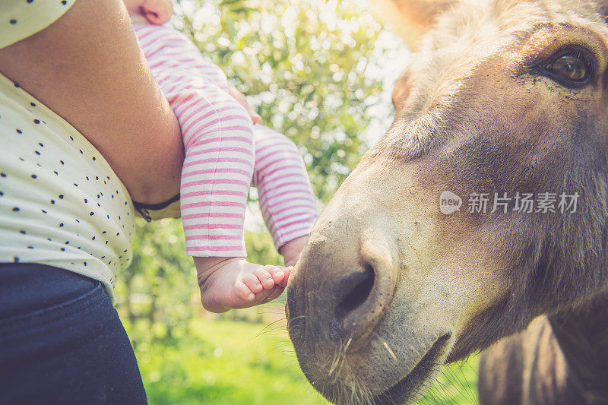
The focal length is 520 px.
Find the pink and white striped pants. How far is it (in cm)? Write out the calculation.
Location: (225, 153)
Edges: (156, 26), (277, 247)
Apparent size = √((277 - 156)² + (247 - 26)²) = 252 px
Real size ≈ 25.0 cm
Distance = focal length × real size / apparent size = 520 × 25.0 / 252 = 51.6 cm
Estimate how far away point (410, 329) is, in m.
0.461
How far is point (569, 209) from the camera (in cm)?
57.4
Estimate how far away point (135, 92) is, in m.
0.416
